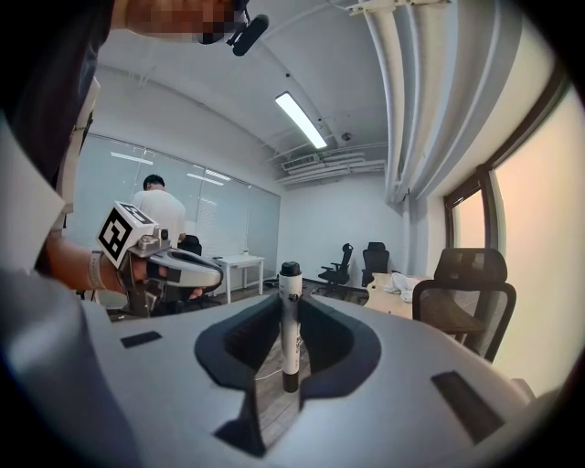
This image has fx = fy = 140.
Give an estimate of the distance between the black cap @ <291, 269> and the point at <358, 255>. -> 3.02 metres
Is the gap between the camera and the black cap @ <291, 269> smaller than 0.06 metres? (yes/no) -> no
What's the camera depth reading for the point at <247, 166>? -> 2.84 metres
